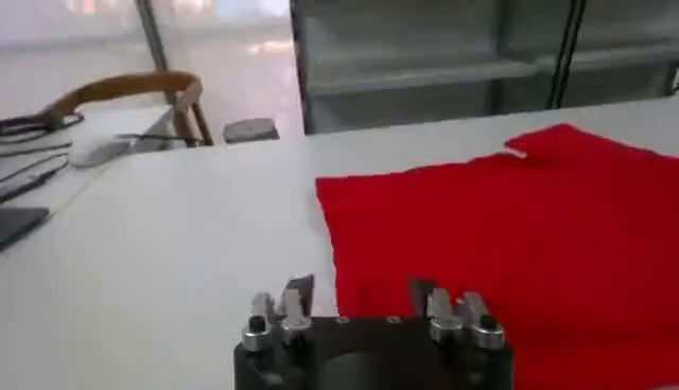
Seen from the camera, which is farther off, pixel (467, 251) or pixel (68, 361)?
pixel (467, 251)
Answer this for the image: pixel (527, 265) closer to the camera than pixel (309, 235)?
yes
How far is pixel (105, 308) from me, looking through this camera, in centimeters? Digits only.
32.2
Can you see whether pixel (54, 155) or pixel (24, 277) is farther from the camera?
pixel (54, 155)
